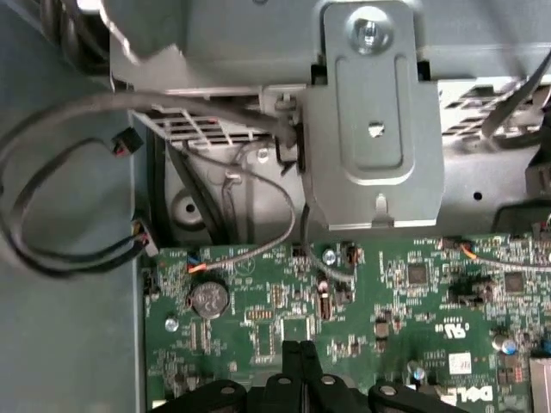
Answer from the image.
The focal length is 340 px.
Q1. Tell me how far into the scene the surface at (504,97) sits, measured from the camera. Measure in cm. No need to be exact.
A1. The surface at (504,97) sits about 14 cm away.

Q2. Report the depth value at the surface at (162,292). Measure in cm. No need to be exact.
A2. Its depth is about 20 cm.

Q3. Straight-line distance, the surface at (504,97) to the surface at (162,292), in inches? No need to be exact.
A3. It comes to 8 in.

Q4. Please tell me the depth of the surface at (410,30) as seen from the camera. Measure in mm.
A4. The surface at (410,30) sits about 125 mm away.

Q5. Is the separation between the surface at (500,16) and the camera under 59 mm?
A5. nope

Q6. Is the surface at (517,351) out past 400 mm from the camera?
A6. nope

